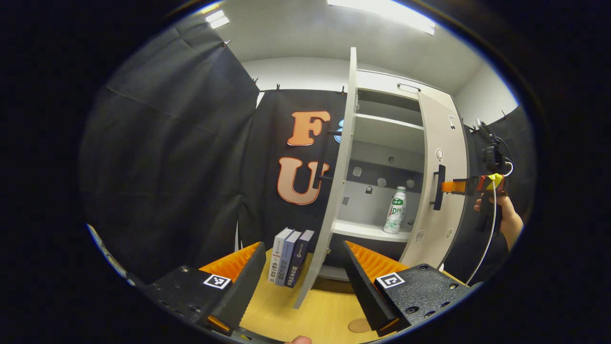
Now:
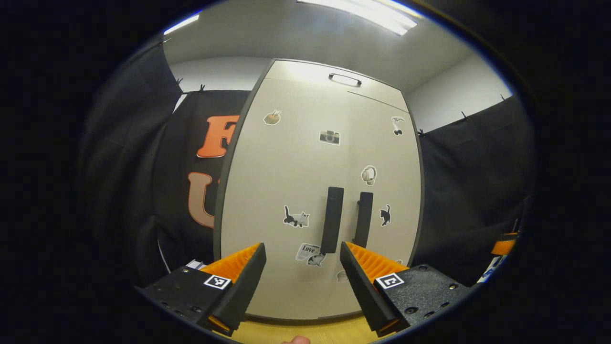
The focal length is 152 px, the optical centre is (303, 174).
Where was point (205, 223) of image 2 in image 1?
[293, 201]
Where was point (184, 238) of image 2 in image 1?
[264, 214]
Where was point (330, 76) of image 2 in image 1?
[398, 86]
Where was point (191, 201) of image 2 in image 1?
[281, 182]
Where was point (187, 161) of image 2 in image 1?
[277, 148]
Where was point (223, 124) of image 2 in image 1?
[308, 119]
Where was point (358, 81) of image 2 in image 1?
[418, 89]
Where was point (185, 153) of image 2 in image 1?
[274, 141]
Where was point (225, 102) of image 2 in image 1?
[303, 100]
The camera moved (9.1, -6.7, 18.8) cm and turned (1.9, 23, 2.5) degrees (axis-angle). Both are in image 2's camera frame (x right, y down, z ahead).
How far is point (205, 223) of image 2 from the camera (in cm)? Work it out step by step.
Match in image 1: (293, 201)
Lens distortion: too large to triangulate
Depth ≈ 66.7 cm
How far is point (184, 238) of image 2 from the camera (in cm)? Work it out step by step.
Match in image 1: (264, 214)
Lens distortion: too large to triangulate
Depth ≈ 62.8 cm
